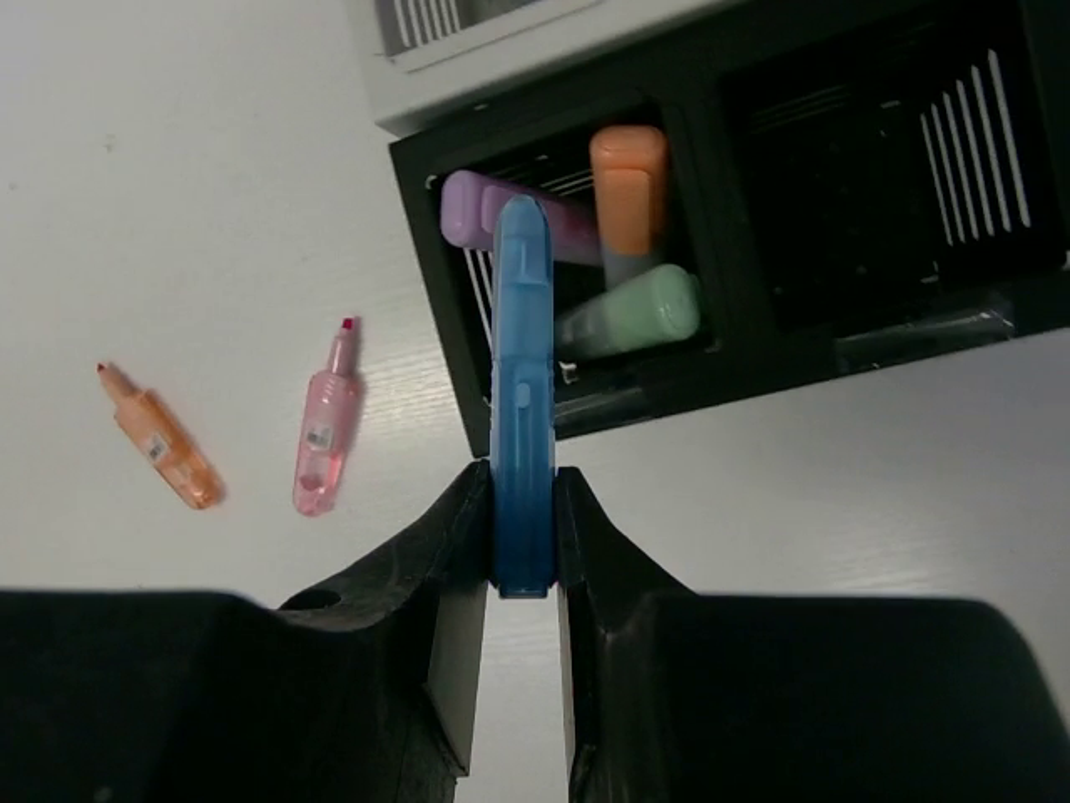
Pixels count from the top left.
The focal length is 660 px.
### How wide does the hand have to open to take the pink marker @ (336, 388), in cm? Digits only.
3

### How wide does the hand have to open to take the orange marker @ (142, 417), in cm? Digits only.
3

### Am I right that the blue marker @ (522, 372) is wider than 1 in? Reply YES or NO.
NO

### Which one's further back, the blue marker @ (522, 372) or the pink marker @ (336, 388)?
pink marker

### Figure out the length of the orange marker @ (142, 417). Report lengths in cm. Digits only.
12

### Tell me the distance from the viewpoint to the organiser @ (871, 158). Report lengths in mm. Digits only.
269

